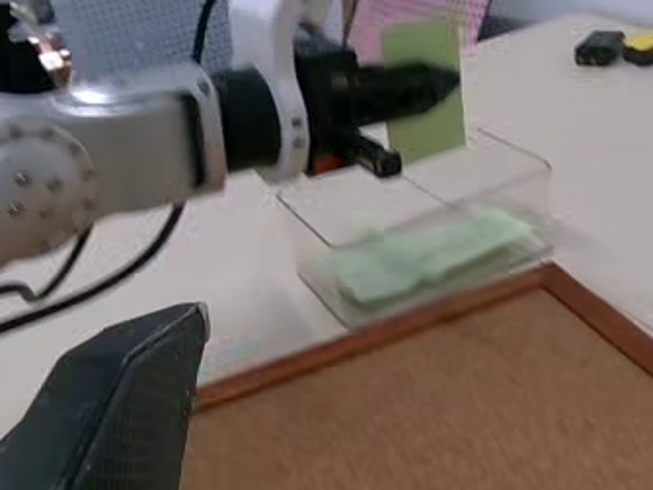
Q: Judging from the image, how far is point 342,114 from point 488,295? Use inches.
A: Around 5.2 inches
Q: Find the distance between point 488,295 and the camera. Use inches.
A: Around 16.2 inches
Q: Of point 342,114 and point 75,22, which sits deeper in the scene?
A: Point 75,22
Q: Who's farther from the camera here, point 373,110 or point 2,223?
A: Point 373,110
Q: how far away is point 340,481 from the camera in this shot
Use inches.
A: Around 12.5 inches
Q: Range to point 211,174? Use inches.
A: Around 13.2 inches
